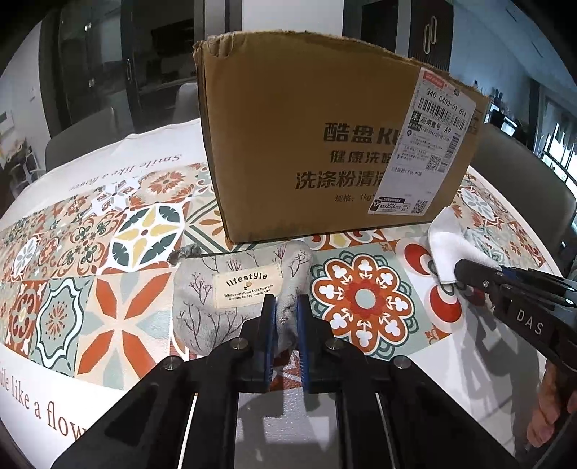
Q: With point (357, 134) as zero, what's the depth of the gauze cloth seen at (450, 245)?
a) 1.0 cm
b) 3.9 cm
c) 2.0 cm
d) 7.5 cm
A: b
Q: I want to know how far the grey fabric pouch seen at (230, 292) is from the camera.
a) 22.1 cm
b) 13.0 cm
c) 37.6 cm
A: b
Q: How far does the camera sit from the cardboard box seen at (324, 144)?
a) 12.2 cm
b) 5.9 cm
A: a
Q: Camera-to-point (247, 70) range?
a) 16.5 cm
b) 8.2 cm
A: b
